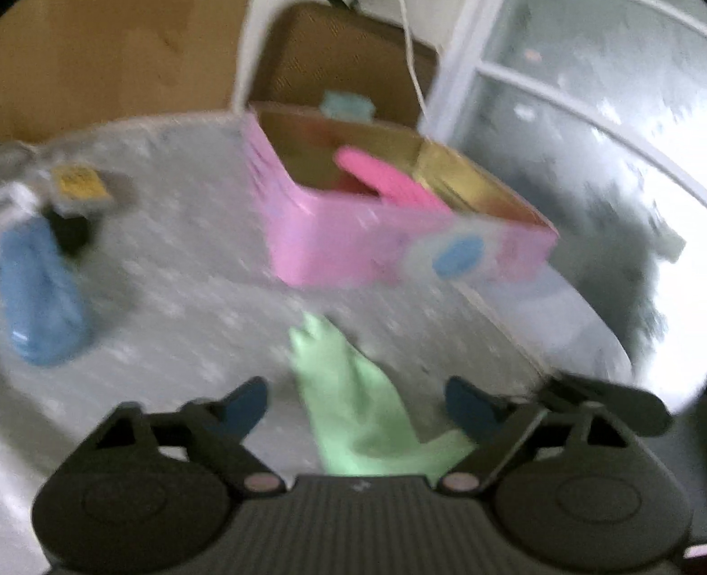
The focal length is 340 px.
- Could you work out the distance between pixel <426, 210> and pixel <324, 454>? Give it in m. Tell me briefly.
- Roughly 0.158 m.
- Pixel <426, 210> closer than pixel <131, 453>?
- no
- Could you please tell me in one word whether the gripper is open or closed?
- Open
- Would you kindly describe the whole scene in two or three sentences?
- A black gripper is in the foreground, with a crumpled light green cloth-like item lying on a grey surface just beyond it. Further back is an open pink box with a bright pink object inside, and a blue item sits at the left alongside some smaller things. A brown chair back and a pale frame with cloudy panels are visible in the background.
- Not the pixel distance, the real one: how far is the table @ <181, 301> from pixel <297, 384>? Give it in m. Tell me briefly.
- ~0.087 m
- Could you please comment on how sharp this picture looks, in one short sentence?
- The picture is soft and somewhat blurry overall.
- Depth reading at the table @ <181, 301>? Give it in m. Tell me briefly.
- Estimated at 0.183 m.
